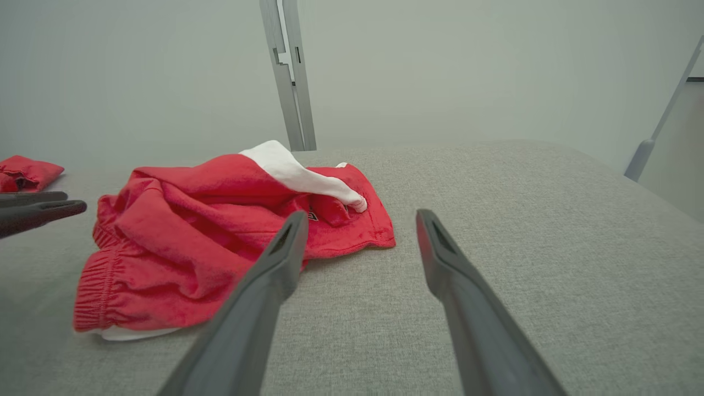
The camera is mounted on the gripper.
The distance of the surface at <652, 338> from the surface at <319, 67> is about 0.697 meters.
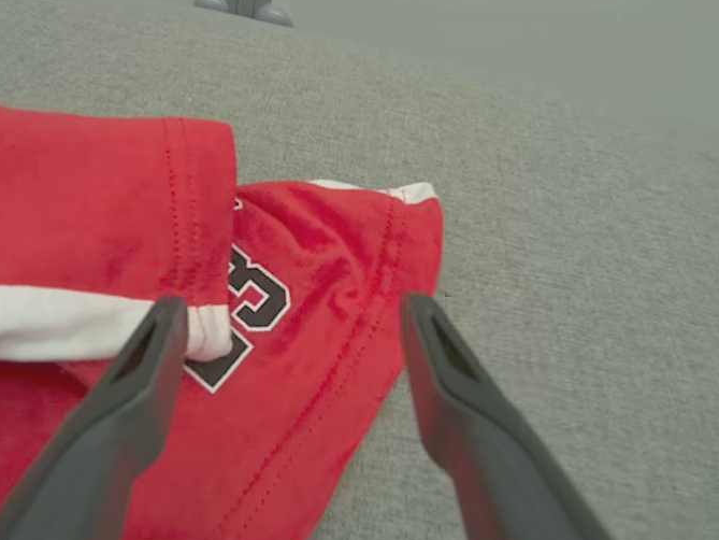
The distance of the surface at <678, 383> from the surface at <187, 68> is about 0.227 meters.
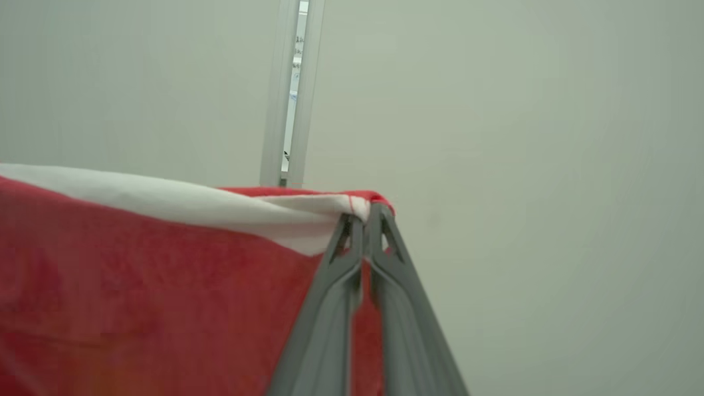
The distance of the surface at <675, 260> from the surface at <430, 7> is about 0.711 meters.
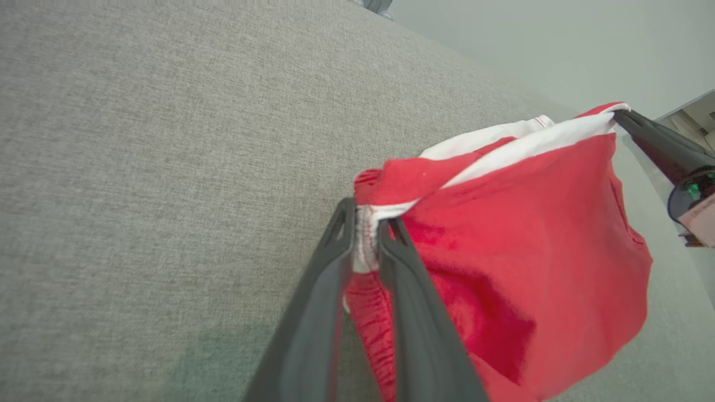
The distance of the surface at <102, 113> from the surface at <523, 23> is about 0.733 meters.
